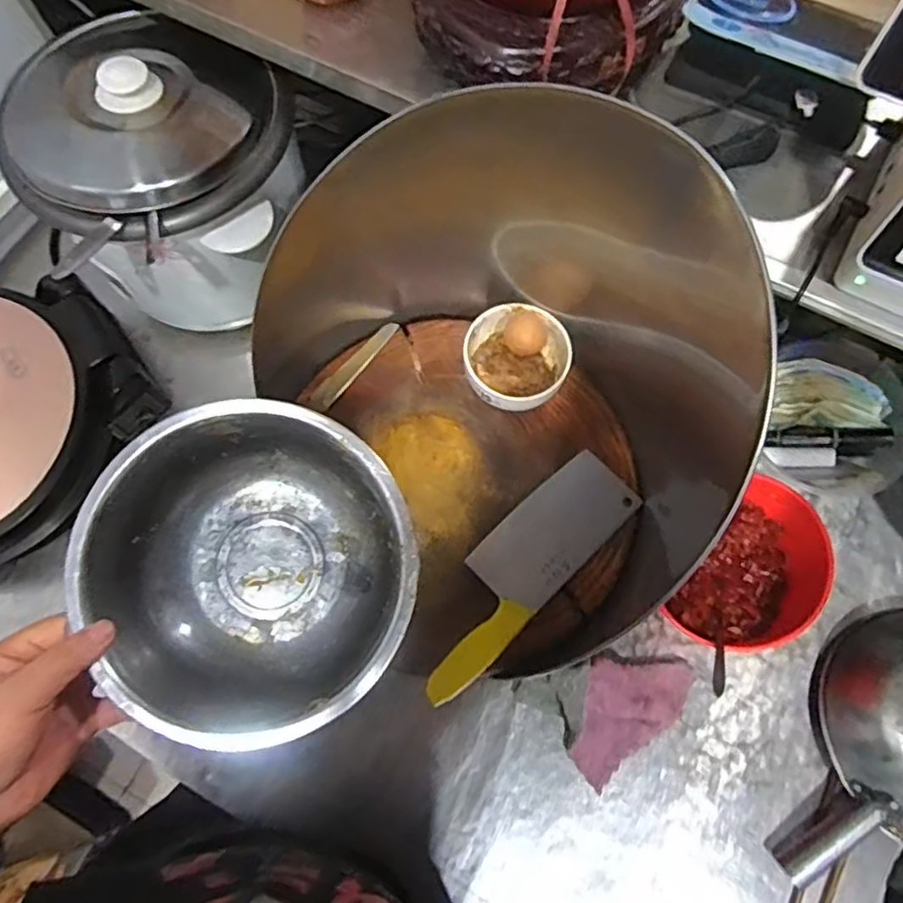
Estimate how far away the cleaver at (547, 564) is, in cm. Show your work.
Opposite edges: (623, 481), (426, 691)
Actual span: about 27.3 cm
Apparent span = sqrt((623 - 426)^2 + (691 - 481)^2) = 288 px
Focal length: about 640 px
Depth = focal length * actual span / apparent span = 640 * 27.3 / 288 = 60.7 cm
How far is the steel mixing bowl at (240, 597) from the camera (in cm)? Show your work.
Opposite edges: (65, 574), (418, 574)
Actual span: about 24.3 cm
Apparent span = 418 - 65 = 353 px
Depth = focal length * actual span / apparent span = 640 * 24.3 / 353 = 44.1 cm
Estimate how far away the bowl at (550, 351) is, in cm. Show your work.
Opposite edges: (462, 357), (572, 357)
Actual span: about 11.3 cm
Apparent span = 572 - 462 = 110 px
Depth = focal length * actual span / apparent span = 640 * 11.3 / 110 = 65.7 cm
